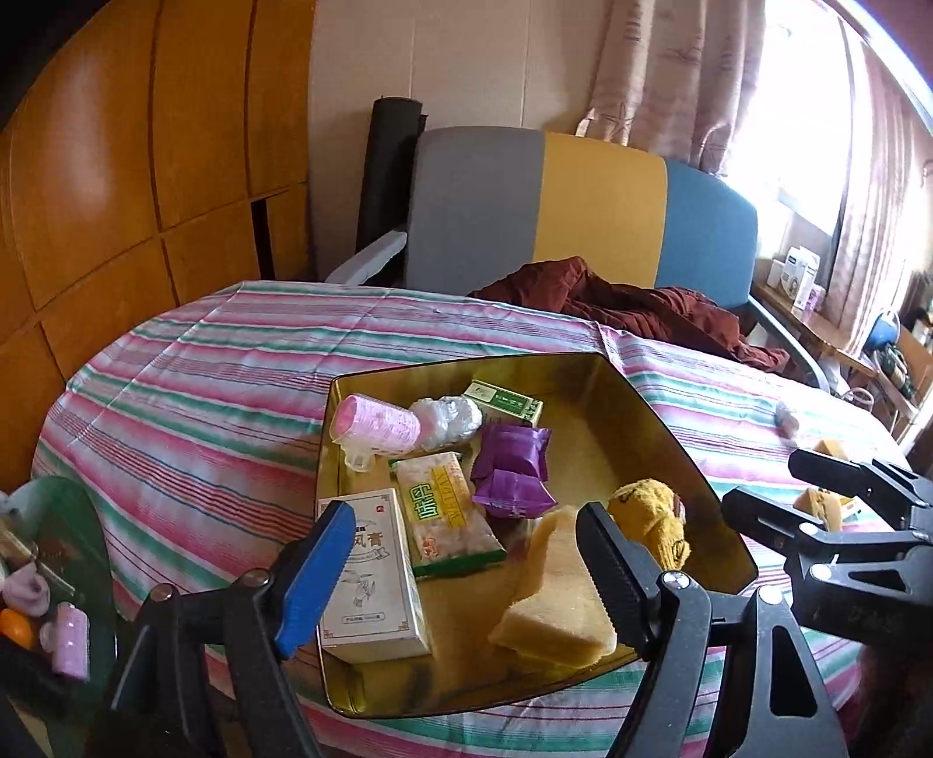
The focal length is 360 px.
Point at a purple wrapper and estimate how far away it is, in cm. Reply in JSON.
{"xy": [507, 493], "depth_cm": 23.4}
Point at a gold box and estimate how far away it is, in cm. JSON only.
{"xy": [610, 441], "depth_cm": 33.6}
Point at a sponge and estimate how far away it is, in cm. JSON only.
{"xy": [555, 620], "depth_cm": 13.8}
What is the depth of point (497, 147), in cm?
83.4
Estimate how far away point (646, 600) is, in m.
0.069
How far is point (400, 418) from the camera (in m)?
0.284
